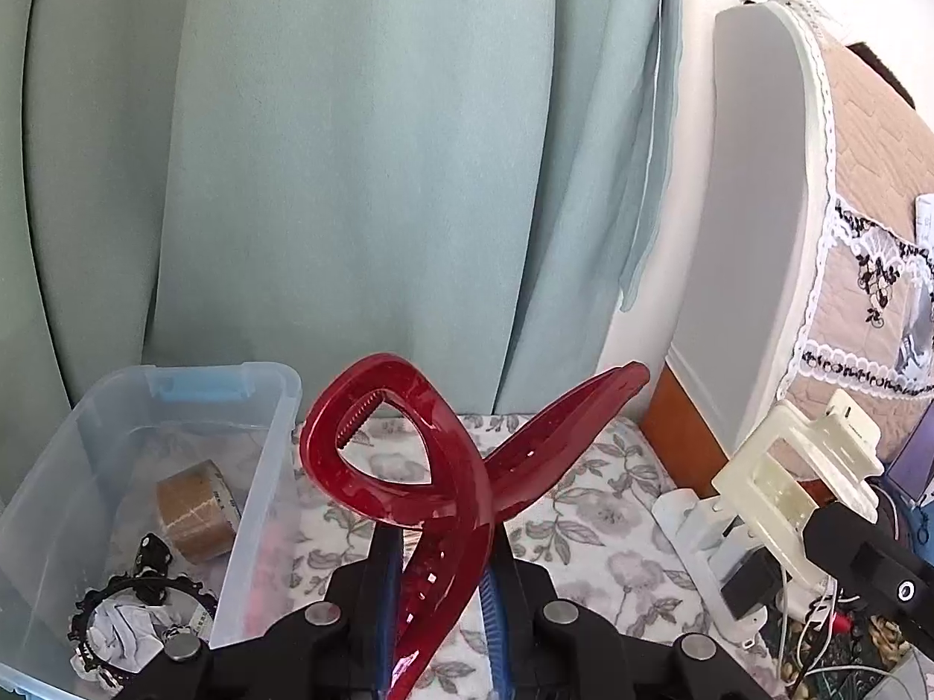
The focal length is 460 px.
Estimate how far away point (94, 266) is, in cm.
31.8
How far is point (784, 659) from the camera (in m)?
0.298
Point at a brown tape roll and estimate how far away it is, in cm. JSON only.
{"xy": [197, 510], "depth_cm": 34.3}
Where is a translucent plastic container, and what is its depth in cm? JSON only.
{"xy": [144, 423], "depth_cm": 37.8}
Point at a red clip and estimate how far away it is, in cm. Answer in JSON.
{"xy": [471, 494], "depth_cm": 9.9}
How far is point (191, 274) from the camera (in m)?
0.366
